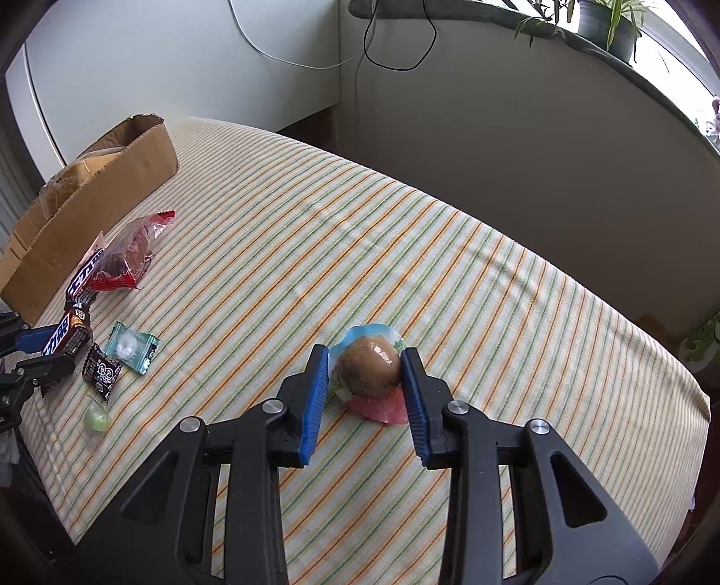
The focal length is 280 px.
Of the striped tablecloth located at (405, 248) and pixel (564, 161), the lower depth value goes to the striped tablecloth located at (405, 248).
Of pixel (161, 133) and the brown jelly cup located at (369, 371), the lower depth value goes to the brown jelly cup located at (369, 371).
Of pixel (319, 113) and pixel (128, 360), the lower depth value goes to pixel (128, 360).
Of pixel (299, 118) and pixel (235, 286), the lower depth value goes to pixel (235, 286).
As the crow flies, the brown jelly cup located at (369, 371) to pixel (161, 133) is 28.0 centimetres.
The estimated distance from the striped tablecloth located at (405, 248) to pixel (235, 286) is 10.7 centimetres.
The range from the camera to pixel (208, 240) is 17.6 centimetres.
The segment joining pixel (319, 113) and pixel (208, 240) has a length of 62.5 centimetres.
